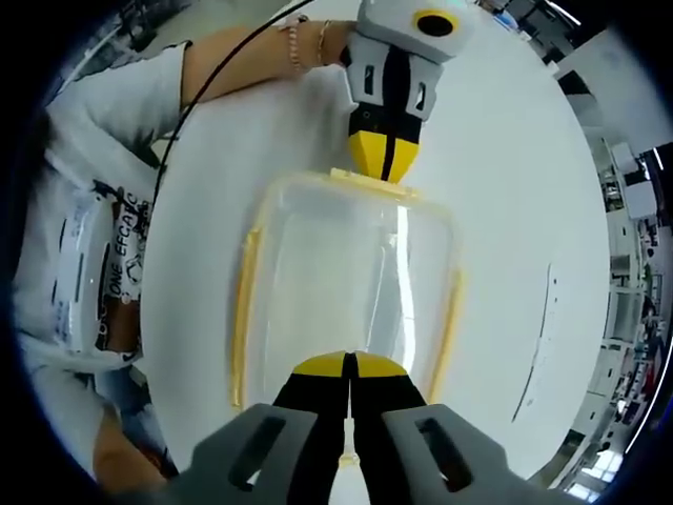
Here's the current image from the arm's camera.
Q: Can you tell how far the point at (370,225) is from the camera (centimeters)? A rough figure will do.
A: About 21 centimeters
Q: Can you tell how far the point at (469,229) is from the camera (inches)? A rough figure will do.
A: About 9 inches
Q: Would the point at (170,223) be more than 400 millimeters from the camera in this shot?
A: No
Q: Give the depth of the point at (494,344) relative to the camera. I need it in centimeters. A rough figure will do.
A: About 23 centimeters
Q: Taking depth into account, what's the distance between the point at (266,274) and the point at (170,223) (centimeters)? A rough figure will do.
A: About 13 centimeters
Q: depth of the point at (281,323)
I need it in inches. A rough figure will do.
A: About 8 inches
